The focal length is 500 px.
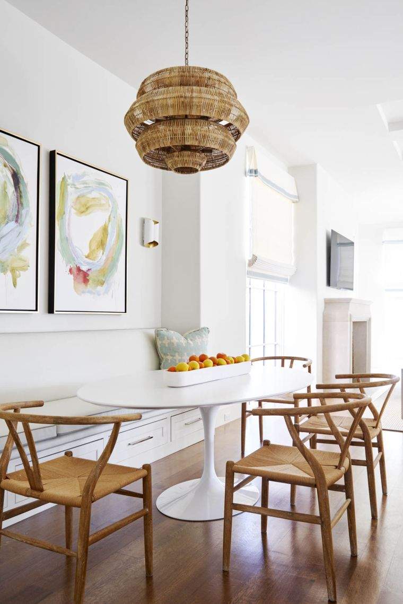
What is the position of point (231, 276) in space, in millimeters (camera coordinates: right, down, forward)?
(293, -249, 4895)

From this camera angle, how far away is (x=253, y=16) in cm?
315

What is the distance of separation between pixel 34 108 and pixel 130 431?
2.16 m

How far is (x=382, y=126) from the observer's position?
504cm

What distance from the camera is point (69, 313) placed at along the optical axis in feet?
11.2

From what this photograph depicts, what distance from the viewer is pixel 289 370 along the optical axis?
3.09 meters

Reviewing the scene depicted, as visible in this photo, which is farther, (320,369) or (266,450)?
(320,369)

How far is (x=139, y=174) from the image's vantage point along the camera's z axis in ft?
14.0

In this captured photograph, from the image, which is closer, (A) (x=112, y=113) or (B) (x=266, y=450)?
(B) (x=266, y=450)

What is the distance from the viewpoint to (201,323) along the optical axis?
14.2 ft

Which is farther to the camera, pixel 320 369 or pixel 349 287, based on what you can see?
pixel 349 287

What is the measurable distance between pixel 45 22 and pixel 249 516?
3.21 meters

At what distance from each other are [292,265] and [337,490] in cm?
451

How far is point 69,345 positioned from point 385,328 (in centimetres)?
772

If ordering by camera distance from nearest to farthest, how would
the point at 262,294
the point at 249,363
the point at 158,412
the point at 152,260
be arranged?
the point at 249,363
the point at 158,412
the point at 152,260
the point at 262,294

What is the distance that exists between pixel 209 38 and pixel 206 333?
2201 mm

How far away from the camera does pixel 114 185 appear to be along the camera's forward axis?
153 inches

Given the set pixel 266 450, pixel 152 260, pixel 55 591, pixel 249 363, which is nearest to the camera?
pixel 55 591

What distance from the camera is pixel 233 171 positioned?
4980mm

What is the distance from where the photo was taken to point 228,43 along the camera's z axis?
3455mm

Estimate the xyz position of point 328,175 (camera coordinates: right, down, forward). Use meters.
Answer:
(1.79, -1.78, 7.05)

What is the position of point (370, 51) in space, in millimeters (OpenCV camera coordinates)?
(1203, -1783, 3570)

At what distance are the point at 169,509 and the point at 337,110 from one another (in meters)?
3.80
